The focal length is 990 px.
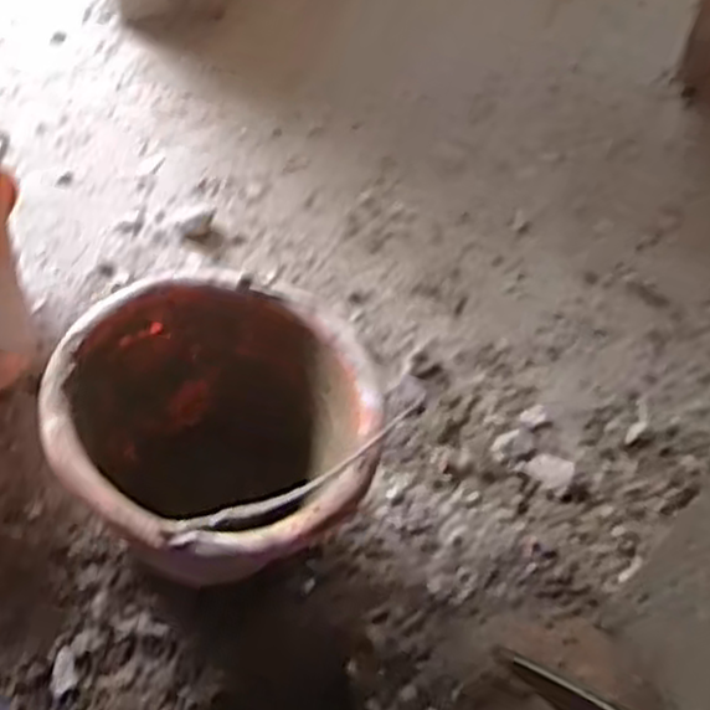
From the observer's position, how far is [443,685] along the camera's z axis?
80.5 cm

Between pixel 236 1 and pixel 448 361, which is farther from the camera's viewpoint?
pixel 236 1

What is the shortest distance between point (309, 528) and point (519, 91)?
655mm

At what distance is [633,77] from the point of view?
115.8 centimetres

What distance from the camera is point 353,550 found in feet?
2.846

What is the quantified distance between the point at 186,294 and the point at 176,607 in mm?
253

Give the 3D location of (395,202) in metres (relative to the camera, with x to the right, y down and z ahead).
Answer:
(0.041, -0.163, 1.064)

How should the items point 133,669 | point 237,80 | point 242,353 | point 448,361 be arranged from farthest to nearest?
point 237,80, point 448,361, point 242,353, point 133,669

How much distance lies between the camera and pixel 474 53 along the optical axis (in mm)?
1185

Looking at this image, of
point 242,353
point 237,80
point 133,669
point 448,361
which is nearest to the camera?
point 133,669

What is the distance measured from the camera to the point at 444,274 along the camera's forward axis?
3.351 feet

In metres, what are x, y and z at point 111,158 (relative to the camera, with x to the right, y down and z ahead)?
(-0.273, -0.221, 1.070)

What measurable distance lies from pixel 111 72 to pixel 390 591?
68.6 cm

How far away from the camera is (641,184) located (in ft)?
3.585

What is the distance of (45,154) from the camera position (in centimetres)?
106.4

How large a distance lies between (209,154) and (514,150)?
33.7cm

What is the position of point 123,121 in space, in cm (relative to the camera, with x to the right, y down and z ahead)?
(-26.8, -27.1, 110.2)

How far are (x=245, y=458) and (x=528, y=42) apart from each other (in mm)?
630

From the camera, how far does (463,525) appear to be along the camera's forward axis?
887 millimetres

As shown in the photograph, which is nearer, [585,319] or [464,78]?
[585,319]

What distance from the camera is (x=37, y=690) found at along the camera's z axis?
0.772 m

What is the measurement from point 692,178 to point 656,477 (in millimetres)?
348

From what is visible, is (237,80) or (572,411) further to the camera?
(237,80)
